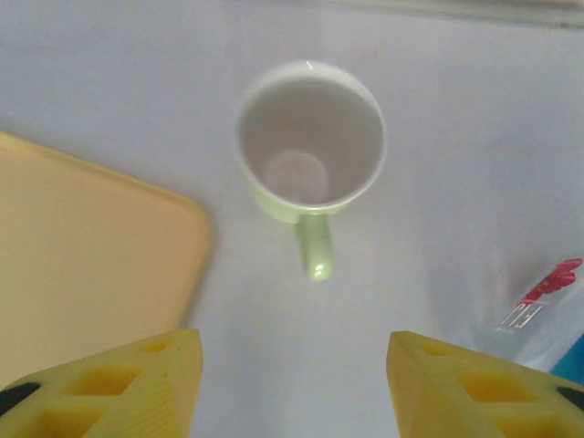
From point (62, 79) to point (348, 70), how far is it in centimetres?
23.6

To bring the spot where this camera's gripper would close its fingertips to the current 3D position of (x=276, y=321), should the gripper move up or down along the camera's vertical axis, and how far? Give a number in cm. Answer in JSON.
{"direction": "down", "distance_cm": 4.3}

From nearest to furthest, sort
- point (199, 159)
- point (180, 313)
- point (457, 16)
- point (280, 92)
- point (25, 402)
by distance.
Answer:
1. point (25, 402)
2. point (280, 92)
3. point (180, 313)
4. point (199, 159)
5. point (457, 16)

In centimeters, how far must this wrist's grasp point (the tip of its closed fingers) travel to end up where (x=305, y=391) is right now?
19.1

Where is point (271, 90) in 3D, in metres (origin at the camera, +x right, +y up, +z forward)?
(-0.010, 0.069, 0.194)

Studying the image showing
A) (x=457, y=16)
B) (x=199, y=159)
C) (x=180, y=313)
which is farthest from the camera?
(x=457, y=16)

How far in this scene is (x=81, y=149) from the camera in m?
0.28

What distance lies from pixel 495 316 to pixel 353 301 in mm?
115

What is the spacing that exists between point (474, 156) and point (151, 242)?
272 millimetres

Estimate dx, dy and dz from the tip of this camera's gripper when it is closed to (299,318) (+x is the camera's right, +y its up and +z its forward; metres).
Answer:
(0.006, -0.041, 0.175)

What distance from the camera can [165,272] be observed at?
265 mm

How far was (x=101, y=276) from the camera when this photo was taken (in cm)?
26.1

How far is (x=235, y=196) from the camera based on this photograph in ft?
0.93

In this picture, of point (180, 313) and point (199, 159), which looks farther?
point (199, 159)

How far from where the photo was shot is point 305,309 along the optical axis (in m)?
0.27

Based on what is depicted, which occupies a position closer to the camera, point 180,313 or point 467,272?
point 180,313

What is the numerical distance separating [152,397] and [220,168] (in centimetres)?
23.4

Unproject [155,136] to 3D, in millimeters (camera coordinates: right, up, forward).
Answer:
(-108, 66, 286)

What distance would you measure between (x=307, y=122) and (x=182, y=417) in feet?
0.57

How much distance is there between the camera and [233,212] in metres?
0.28

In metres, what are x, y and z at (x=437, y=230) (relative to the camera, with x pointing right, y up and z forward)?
(0.120, -0.009, 0.290)

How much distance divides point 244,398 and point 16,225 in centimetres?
21.0

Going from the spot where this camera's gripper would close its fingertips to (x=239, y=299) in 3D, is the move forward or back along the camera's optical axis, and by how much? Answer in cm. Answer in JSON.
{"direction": "forward", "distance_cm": 17.4}

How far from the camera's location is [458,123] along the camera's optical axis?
1.012ft

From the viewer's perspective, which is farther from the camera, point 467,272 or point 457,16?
point 457,16

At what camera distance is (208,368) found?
0.848 feet

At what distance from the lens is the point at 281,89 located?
19.6cm
